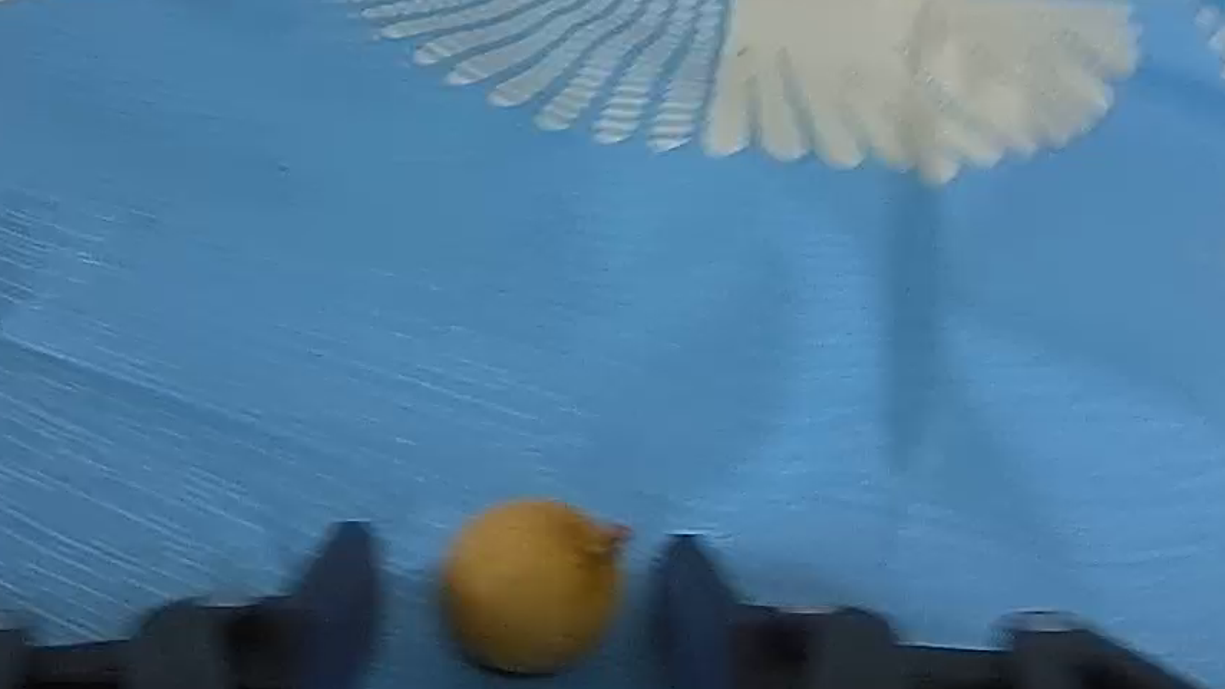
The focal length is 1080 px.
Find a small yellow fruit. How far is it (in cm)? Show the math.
Position in the image: (532, 586)
Edge pixels: (438, 579), (621, 595)
Size in the image = sqrt((621 - 438)^2 + (595 - 579)^2) = 184 px
Physical size: about 2.6 cm
Depth = focal length * physical size / size in the image = 1080 * 2.6 / 184 = 15.3 cm
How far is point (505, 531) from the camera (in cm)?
14.8
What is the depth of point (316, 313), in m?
0.201
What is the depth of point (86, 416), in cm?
17.8
